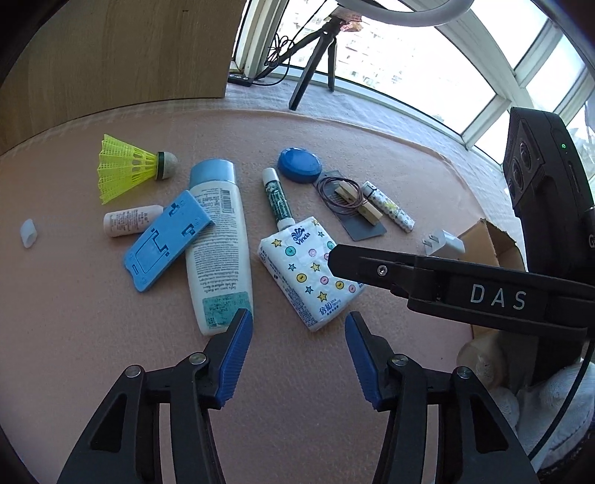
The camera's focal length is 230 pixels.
(1) Distance, the blue cap at (300, 164) to the Vinda tissue pack at (298, 261)?
a. 216 millimeters b. 126 millimeters
Solution: b.
(2) Which is closest to the camera between the tripod at (316, 63) and the yellow shuttlecock at (123, 166)?
a. the yellow shuttlecock b. the tripod
Solution: a.
(3) The small pale tube at (126, 220) is less than 200 millimeters from camera, true?
a. Yes b. No
Solution: a.
